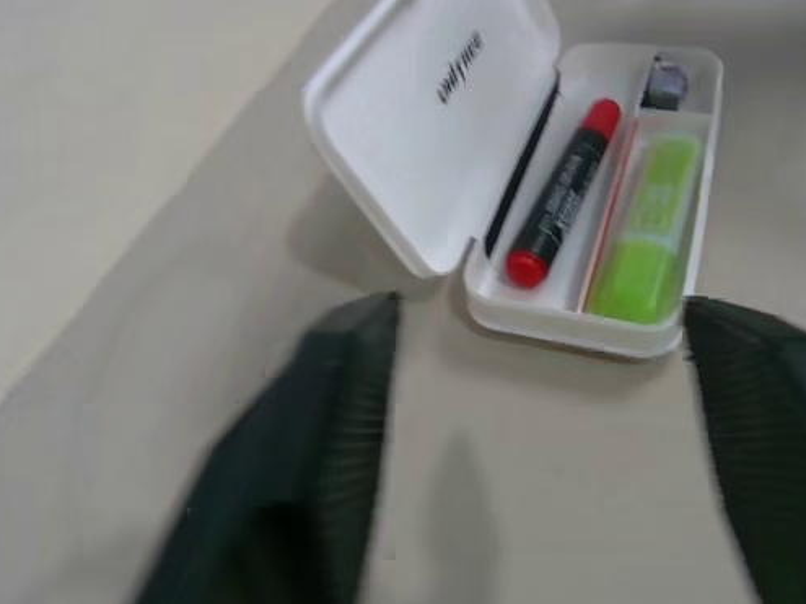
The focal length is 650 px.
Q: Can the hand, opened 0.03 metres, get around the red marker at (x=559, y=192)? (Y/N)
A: Y
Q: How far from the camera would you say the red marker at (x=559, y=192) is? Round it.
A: About 27 centimetres from the camera.
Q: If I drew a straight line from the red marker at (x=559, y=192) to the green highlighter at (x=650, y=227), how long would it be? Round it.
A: Roughly 4 centimetres.
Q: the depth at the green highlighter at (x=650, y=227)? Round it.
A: 26 centimetres.
